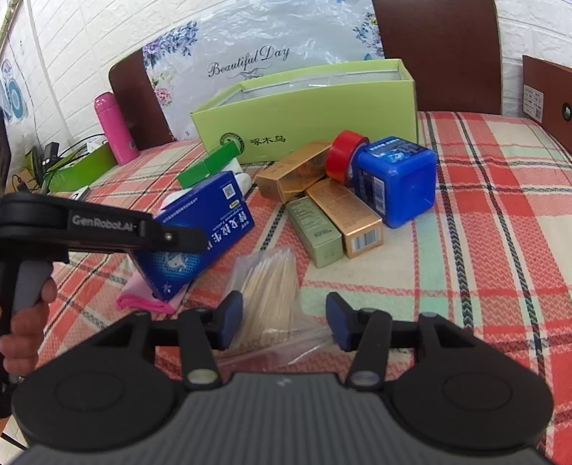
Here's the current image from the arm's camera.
Please tell me the depth of the pink bottle seen at (115,128) as seen from the camera. Use metres.
0.556 metres
Is it the case that the olive carton seen at (312,231) lies farther from the camera than the point at (238,254)?
no
From the camera's point of view, which is nearer: the point at (408,264) or the point at (448,345)?
the point at (448,345)
Under 0.14 metres from the camera, the blue cube-shaped container seen at (394,178)?
no
